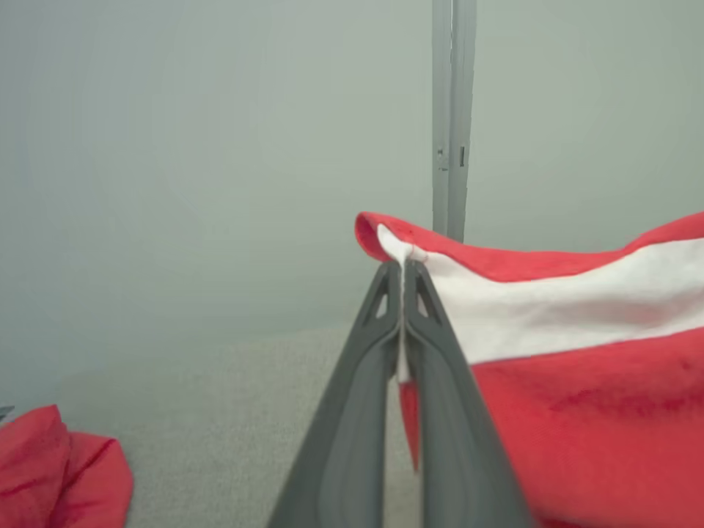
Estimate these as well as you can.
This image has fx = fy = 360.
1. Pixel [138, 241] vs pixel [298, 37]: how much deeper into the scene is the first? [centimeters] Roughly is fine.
9 centimeters
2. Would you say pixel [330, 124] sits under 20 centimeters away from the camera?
no
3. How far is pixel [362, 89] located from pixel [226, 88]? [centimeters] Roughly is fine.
19 centimeters
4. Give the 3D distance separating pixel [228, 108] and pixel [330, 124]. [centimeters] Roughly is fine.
14 centimeters
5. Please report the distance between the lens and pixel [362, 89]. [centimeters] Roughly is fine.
53 centimeters
